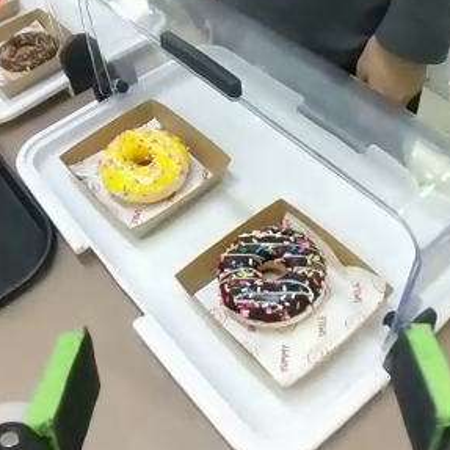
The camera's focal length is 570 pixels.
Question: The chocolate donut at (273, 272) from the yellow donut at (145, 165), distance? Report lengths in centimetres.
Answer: approx. 19.2 cm

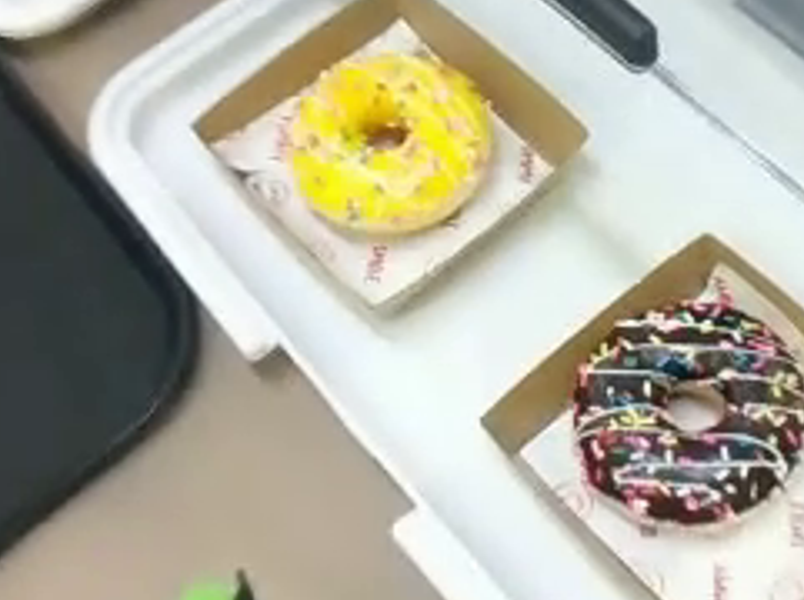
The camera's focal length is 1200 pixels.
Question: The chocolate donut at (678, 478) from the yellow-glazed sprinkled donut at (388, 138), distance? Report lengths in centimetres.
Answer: approx. 21.4 cm

